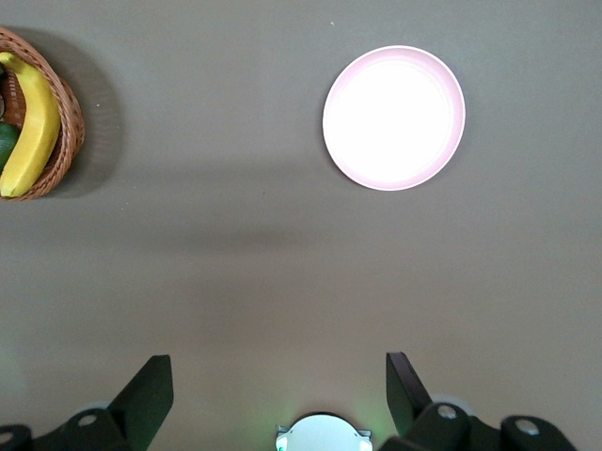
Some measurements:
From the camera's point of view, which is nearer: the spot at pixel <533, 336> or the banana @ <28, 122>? The banana @ <28, 122> is closer.
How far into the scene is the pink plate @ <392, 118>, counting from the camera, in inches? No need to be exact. Estimated at 21 inches.
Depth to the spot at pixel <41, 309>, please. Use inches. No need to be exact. Somewhere near 27 inches.
